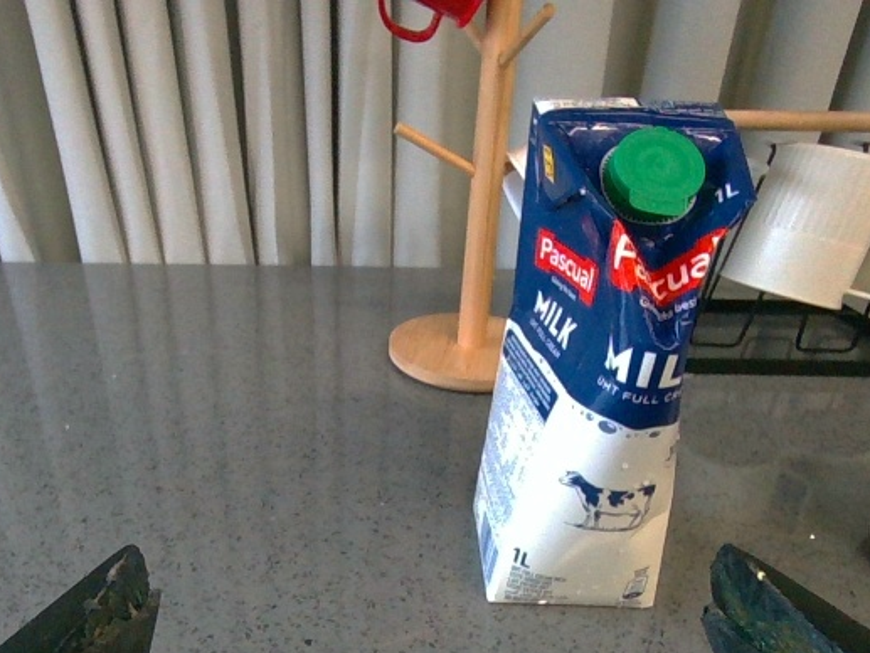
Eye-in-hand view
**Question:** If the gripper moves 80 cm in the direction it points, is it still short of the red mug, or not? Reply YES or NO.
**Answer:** NO

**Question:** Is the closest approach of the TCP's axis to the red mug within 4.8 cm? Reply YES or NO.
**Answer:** NO

